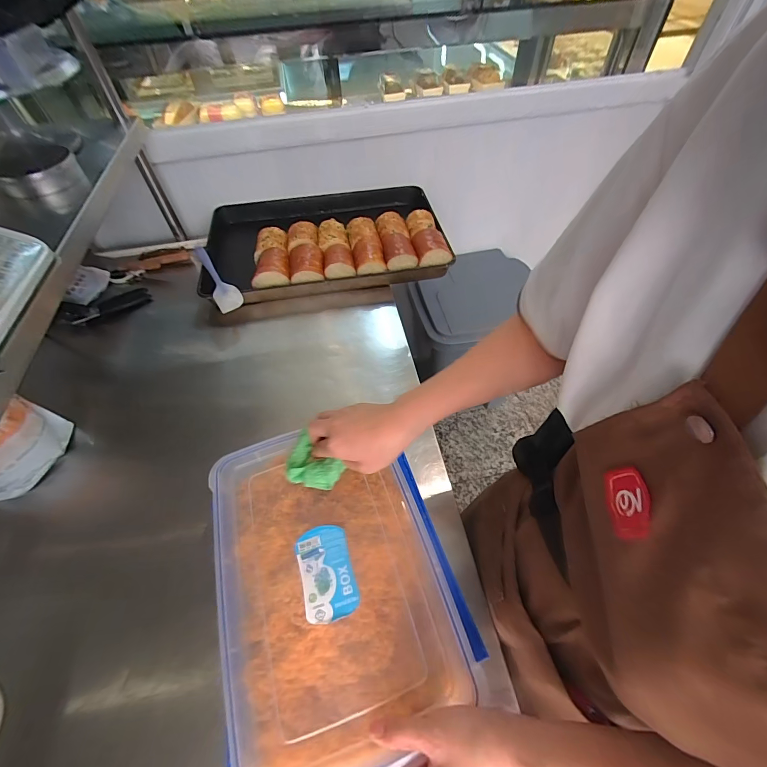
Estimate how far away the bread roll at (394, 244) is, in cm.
87.5
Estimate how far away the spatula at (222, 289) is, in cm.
83.4
